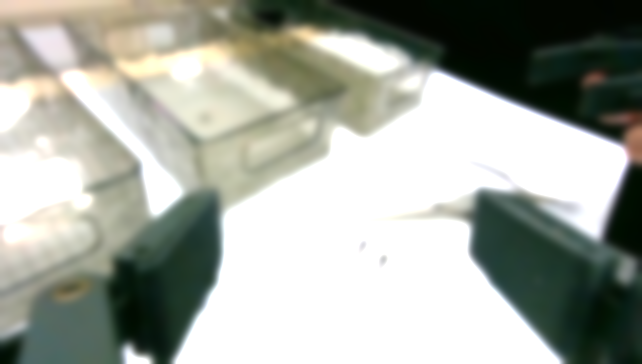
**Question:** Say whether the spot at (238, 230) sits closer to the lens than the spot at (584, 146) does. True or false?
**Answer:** true

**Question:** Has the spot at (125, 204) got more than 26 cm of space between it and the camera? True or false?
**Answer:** false

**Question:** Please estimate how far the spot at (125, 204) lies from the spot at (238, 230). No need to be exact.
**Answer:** 9 cm

